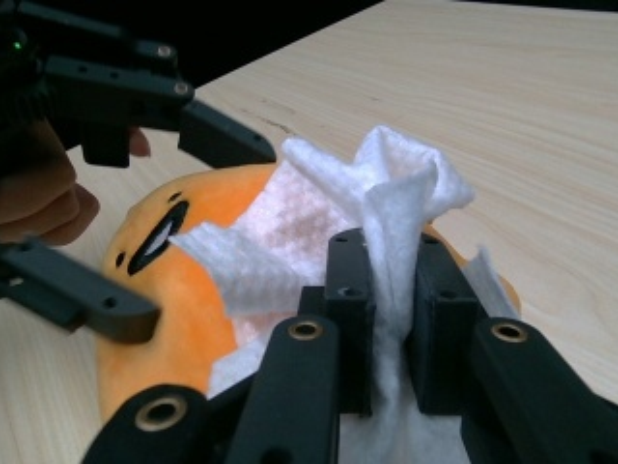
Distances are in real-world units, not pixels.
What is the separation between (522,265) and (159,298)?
17.9 centimetres

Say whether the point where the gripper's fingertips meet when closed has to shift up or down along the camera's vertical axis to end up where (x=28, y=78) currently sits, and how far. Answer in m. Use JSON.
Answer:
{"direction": "up", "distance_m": 0.060}

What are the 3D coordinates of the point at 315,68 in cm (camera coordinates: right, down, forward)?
(0.8, -18.6, 47.8)

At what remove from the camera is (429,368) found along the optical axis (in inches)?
2.94

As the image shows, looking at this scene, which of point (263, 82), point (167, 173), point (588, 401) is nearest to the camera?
point (588, 401)

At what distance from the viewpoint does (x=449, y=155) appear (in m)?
0.291

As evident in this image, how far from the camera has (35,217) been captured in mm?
179

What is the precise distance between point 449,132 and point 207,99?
0.943ft

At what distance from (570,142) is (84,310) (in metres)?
0.293

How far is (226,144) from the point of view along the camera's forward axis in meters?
0.165

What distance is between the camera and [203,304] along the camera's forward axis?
3.75 inches

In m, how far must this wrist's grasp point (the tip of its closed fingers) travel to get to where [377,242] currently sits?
0.024

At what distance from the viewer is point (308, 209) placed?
0.379ft

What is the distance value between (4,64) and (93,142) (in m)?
0.036

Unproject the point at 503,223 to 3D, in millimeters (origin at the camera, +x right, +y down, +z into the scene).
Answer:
(110, -5, 231)

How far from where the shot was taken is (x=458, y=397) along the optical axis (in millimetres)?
75

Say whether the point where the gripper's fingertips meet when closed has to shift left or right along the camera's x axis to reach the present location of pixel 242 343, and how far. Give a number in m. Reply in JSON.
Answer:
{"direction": "left", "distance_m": 0.032}

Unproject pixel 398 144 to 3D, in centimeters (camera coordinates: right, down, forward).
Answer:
(2.7, -2.6, 12.2)

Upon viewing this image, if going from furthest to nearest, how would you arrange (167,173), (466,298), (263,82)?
1. (263,82)
2. (167,173)
3. (466,298)

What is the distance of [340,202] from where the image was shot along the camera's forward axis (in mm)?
114

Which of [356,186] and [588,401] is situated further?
[356,186]

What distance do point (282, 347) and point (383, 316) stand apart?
28mm

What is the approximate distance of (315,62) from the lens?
49.2 centimetres

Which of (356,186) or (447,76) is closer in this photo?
(356,186)

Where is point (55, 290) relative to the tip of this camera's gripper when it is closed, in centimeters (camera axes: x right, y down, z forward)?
(-8.3, 0.9, 0.2)

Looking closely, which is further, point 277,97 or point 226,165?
point 277,97

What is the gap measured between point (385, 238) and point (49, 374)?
0.228 metres
